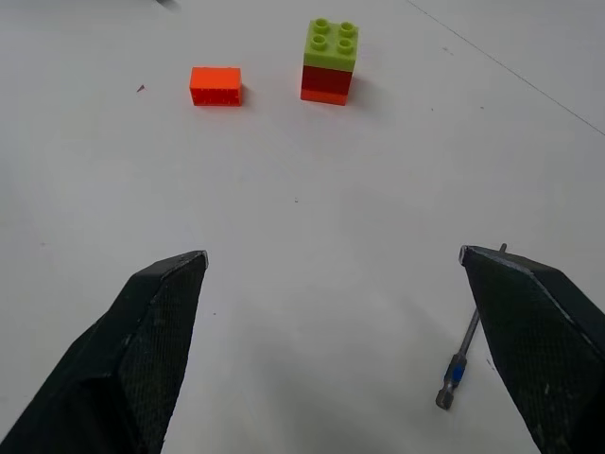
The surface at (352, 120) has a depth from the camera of 11.0 in.
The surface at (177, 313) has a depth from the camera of 3.2 in.
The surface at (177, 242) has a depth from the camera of 8.6 in.
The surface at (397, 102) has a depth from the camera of 11.6 in.
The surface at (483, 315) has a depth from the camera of 3.6 in.
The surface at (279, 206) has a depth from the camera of 9.4 in.
